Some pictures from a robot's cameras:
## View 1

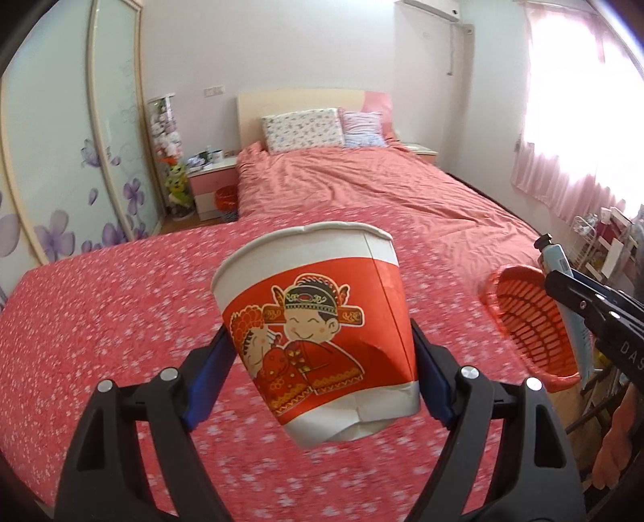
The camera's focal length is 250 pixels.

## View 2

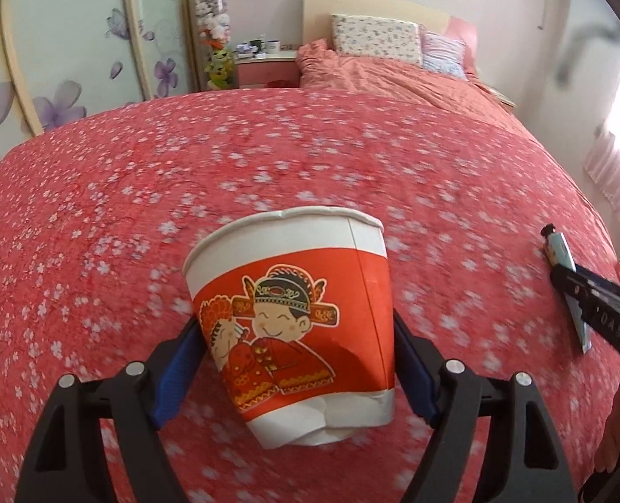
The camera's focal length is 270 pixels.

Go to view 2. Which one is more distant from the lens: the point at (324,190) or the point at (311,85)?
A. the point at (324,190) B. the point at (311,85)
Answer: B
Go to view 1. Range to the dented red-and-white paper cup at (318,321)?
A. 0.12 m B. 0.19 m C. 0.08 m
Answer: C
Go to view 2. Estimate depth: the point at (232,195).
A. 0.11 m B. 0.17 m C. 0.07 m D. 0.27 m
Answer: B
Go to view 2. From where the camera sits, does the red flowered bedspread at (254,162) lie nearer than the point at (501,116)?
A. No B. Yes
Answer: B
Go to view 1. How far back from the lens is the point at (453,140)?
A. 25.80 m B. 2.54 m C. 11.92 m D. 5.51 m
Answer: B
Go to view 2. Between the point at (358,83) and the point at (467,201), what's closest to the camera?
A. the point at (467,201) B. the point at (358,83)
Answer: A
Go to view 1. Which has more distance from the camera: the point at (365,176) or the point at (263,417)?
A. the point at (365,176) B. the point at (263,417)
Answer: A
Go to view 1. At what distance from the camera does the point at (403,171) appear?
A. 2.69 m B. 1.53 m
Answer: B
